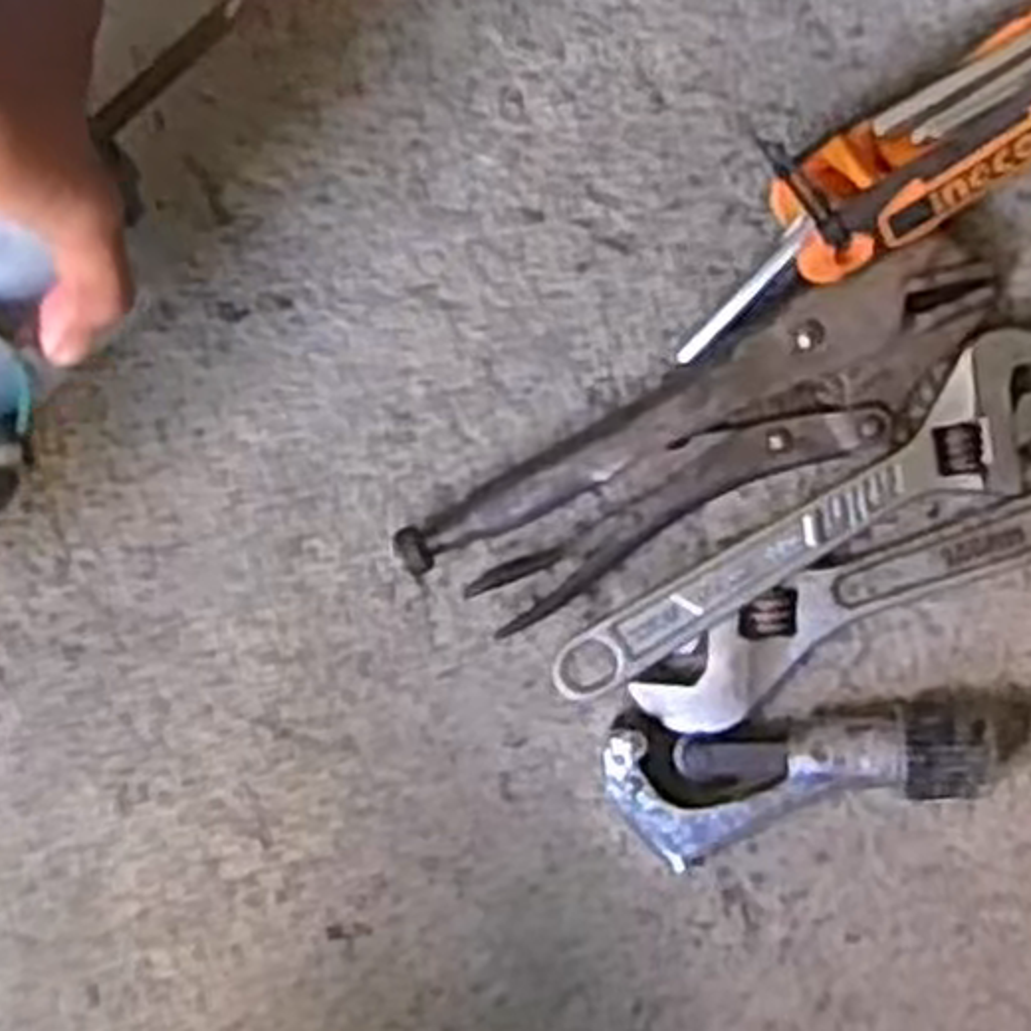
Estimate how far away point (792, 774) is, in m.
0.52
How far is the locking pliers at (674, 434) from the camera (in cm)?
54.2
